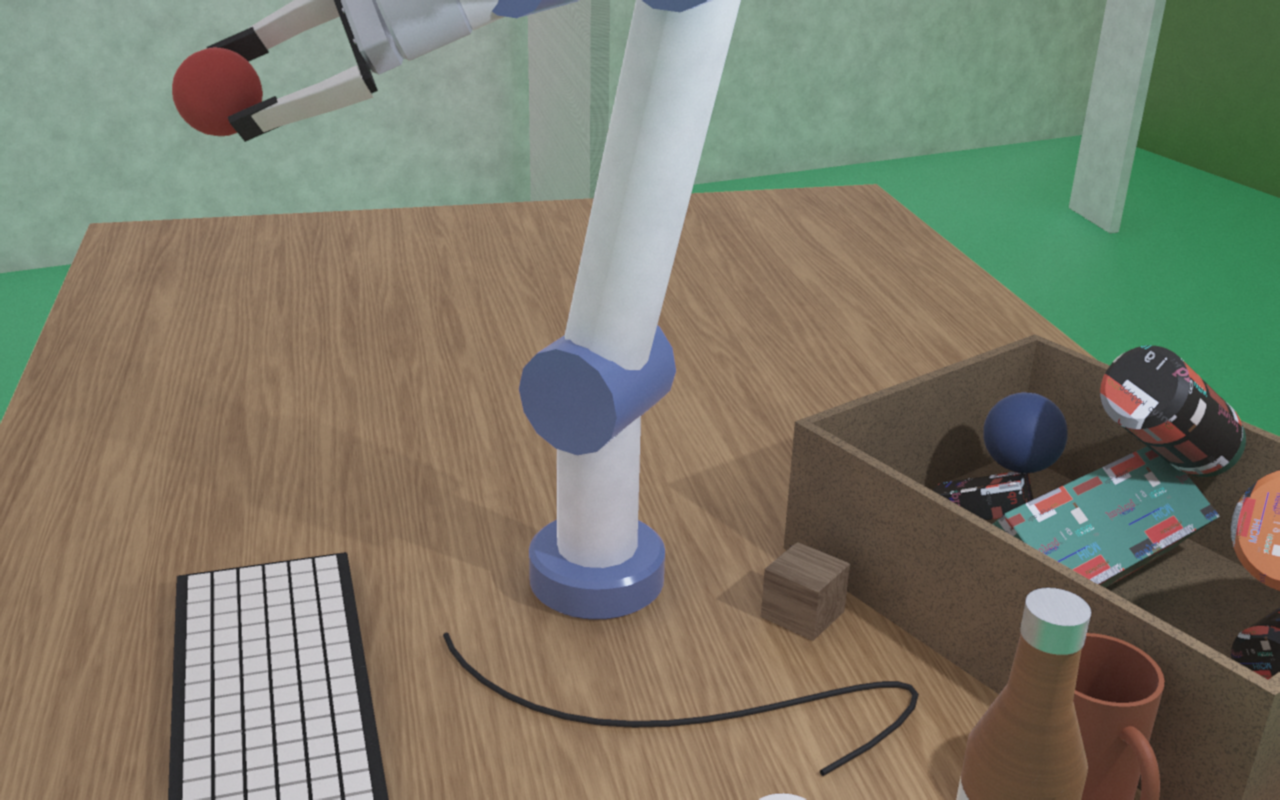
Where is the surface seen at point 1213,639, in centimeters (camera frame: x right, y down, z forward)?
(43.3, 18.1, 96.7)

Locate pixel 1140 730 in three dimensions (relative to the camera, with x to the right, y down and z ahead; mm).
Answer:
(294, 194, 753)

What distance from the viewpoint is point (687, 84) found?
0.785 metres

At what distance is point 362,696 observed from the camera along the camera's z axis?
87.1cm

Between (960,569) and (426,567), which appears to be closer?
(960,569)

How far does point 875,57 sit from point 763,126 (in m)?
0.440

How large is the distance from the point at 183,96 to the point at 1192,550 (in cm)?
89.2

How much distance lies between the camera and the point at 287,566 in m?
1.004

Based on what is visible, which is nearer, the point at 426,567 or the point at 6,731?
the point at 6,731

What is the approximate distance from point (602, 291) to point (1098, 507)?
41.9 centimetres

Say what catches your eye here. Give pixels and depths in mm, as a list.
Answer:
- box [989, 493]: 1005 mm

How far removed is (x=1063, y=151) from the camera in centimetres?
442.0

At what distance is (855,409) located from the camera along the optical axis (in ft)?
3.411

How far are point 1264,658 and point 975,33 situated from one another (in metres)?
3.672

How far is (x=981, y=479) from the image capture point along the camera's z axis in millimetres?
1067

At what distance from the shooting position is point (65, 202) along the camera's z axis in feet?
10.543

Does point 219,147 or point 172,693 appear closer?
point 172,693

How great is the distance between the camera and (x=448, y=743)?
0.852 metres
